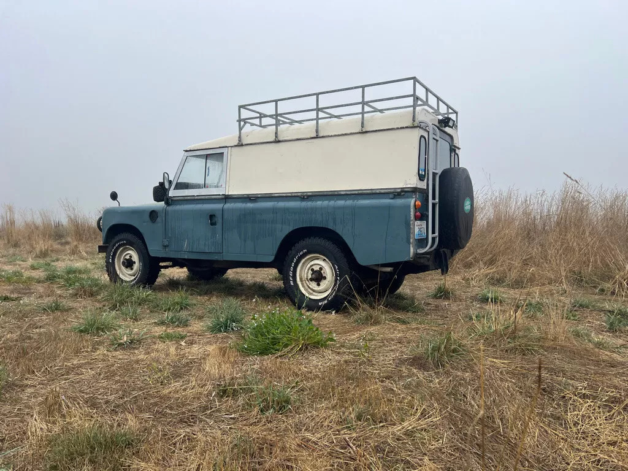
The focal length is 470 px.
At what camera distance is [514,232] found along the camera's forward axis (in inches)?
366

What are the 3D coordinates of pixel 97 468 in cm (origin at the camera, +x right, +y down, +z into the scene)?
(-102, 109, 221)

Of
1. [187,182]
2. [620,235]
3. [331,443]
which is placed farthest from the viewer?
[620,235]

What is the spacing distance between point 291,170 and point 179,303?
7.17 feet

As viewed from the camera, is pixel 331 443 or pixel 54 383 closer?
pixel 331 443

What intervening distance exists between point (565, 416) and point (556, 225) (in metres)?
7.31

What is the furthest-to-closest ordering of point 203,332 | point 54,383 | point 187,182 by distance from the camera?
point 187,182
point 203,332
point 54,383

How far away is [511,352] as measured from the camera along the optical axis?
3.55m

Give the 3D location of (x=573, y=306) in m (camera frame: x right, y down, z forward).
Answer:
(3.32, 0.91, 6.02)

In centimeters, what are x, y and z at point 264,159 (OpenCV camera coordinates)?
(-65, -101, 623)

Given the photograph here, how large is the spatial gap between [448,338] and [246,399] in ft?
5.01

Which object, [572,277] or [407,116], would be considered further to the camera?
[572,277]

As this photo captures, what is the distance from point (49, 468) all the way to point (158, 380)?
3.45 ft

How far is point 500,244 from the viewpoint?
9133 millimetres

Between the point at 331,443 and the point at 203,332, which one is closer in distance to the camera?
the point at 331,443

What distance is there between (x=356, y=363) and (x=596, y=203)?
24.6ft

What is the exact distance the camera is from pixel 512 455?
2.31 m

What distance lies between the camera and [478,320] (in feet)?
15.8

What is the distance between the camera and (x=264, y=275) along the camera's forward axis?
957 centimetres

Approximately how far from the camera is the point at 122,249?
24.7ft

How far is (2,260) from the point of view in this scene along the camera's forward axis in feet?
38.4

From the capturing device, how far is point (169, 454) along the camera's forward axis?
2336mm

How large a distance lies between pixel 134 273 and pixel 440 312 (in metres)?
4.67
